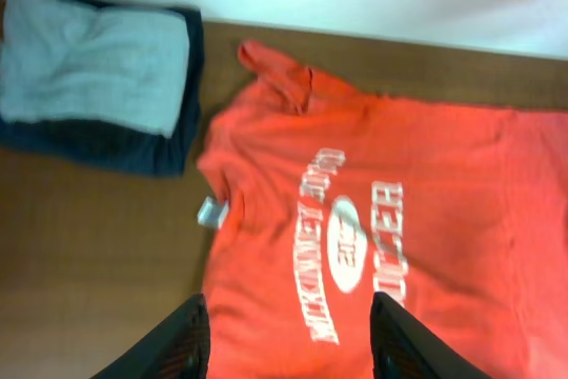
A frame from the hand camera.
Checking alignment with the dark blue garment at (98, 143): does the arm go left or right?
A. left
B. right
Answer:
A. left
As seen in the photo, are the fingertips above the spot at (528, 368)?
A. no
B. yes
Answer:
B. yes
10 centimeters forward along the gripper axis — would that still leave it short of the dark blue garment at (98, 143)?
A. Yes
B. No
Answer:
A. Yes
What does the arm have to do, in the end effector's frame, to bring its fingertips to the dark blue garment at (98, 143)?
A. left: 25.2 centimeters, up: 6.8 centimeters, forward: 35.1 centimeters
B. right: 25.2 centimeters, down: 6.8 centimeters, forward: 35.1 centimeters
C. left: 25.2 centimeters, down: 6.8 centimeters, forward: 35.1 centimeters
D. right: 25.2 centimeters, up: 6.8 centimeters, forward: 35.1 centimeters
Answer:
C. left: 25.2 centimeters, down: 6.8 centimeters, forward: 35.1 centimeters
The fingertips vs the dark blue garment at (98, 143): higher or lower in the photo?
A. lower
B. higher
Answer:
A. lower
